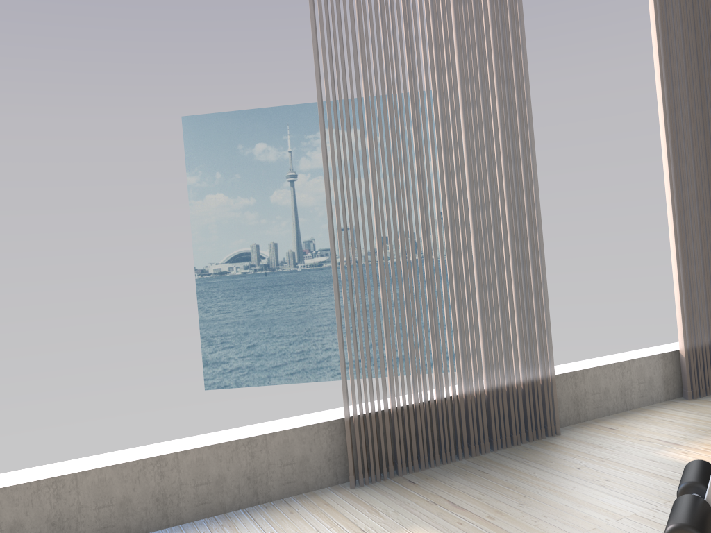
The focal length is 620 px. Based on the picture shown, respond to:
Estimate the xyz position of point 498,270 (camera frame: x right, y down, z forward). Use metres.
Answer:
(0.65, 0.02, 2.80)

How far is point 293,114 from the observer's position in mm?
32514

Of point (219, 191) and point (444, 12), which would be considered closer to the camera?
point (444, 12)

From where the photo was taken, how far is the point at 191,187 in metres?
32.9

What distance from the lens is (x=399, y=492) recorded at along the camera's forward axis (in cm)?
235

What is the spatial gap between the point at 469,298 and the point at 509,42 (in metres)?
1.22

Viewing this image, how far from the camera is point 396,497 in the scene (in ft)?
7.55

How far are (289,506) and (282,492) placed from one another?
9 centimetres

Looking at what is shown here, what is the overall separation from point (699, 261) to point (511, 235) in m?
1.32

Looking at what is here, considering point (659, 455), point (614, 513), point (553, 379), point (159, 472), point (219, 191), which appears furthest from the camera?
point (219, 191)

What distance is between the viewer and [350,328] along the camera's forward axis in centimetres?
3230

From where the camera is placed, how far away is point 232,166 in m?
32.7

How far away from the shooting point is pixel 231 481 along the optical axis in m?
2.30

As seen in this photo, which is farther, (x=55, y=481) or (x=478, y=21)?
(x=478, y=21)

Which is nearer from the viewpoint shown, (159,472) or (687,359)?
(159,472)

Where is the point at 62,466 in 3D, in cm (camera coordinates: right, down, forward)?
(-103, 70, 217)

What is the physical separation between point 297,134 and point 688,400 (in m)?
30.6

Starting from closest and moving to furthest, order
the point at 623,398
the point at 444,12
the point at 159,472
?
the point at 159,472 < the point at 444,12 < the point at 623,398

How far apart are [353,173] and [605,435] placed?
1671mm

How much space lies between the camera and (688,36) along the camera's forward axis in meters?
3.46

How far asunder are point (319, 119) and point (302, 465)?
53.9 inches

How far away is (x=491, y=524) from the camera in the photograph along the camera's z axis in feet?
6.56

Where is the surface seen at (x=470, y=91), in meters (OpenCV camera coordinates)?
(0.52, -0.80, 2.81)
